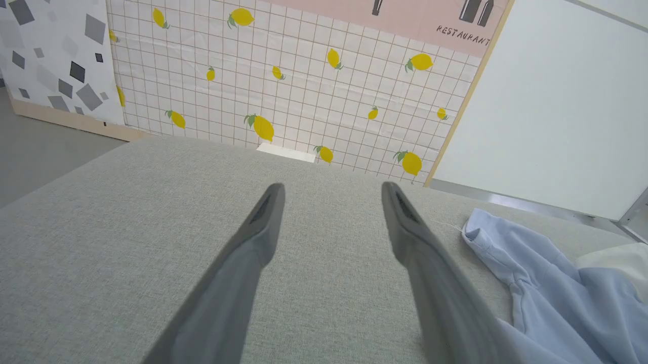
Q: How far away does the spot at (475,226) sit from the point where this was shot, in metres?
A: 0.357 m
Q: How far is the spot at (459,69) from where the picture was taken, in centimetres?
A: 80.9 cm
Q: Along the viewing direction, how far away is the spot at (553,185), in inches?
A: 45.9 in
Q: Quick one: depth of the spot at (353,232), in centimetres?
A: 30.4 cm
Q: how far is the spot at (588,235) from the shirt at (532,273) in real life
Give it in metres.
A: 0.308 m
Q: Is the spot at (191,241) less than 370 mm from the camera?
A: yes
